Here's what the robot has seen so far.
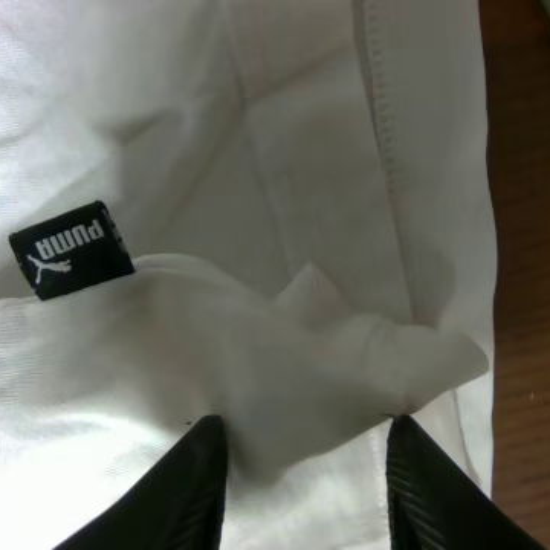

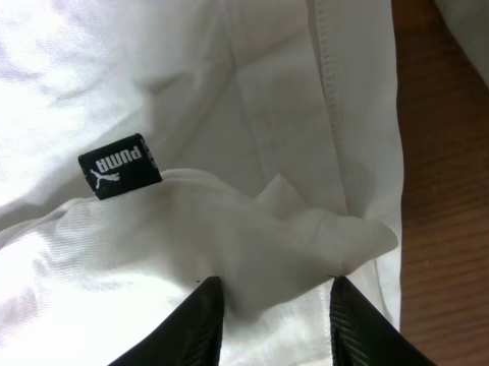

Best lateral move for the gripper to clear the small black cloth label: right.
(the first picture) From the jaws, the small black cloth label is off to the left as seen in the photo.
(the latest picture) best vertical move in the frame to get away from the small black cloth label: down
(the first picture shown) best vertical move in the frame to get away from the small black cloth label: down
